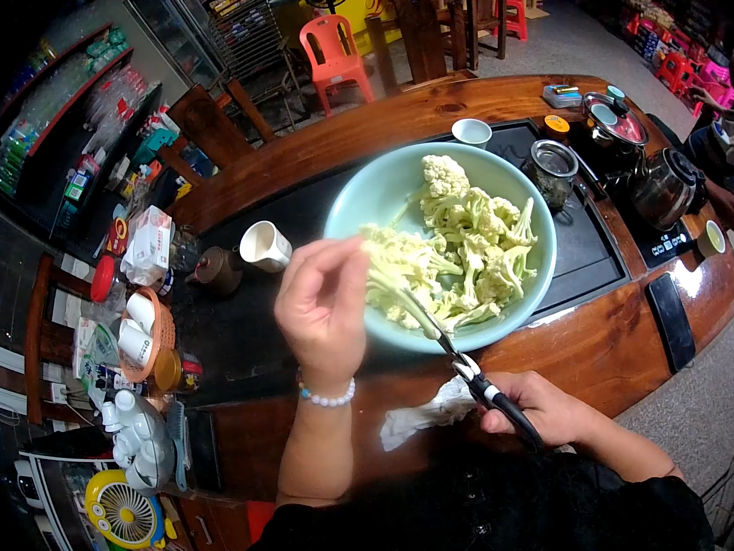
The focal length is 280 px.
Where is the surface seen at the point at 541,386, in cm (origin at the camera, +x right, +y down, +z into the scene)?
(15.7, 10.0, 20.7)

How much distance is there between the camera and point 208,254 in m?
0.476

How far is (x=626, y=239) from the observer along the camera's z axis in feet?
1.128

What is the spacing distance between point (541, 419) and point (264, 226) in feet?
1.668

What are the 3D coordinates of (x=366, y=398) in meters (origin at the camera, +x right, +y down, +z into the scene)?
(-0.004, 0.171, 0.370)

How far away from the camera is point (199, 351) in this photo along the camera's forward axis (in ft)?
1.685

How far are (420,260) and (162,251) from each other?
19.88 inches

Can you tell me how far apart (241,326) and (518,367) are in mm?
480

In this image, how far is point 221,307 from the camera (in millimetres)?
531

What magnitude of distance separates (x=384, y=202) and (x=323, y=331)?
0.985ft

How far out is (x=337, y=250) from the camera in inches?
8.55

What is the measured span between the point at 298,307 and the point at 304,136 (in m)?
0.568

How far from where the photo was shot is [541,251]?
316mm

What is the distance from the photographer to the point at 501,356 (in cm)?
34.2

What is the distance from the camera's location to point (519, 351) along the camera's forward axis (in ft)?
1.106

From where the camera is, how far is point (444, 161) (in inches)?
15.22

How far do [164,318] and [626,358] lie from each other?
0.866m

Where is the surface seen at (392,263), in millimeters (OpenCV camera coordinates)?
(34, -16, 382)
